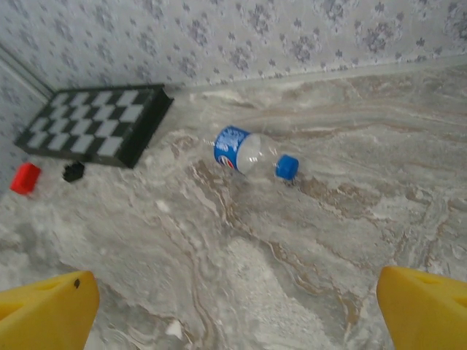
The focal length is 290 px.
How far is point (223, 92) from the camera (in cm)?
54.7
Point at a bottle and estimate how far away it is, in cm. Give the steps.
Position in the image: (252, 153)
Opposite edges: (213, 143), (298, 167)
Apparent size = sqrt((298 - 213)^2 + (167 - 143)^2) = 88 px
True size ≈ 12.1 cm
Depth = focal length * true size / apparent size = 290 * 12.1 / 88 = 39.9 cm
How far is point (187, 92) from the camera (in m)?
0.589
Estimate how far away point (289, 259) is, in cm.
33.2
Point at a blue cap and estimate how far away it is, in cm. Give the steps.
Position in the image: (287, 164)
Opposite edges: (283, 178), (291, 157)
Apparent size = sqrt((291 - 283)^2 + (178 - 157)^2) = 22 px
True size ≈ 2.9 cm
Depth = focal length * true size / apparent size = 290 * 2.9 / 22 = 38.2 cm
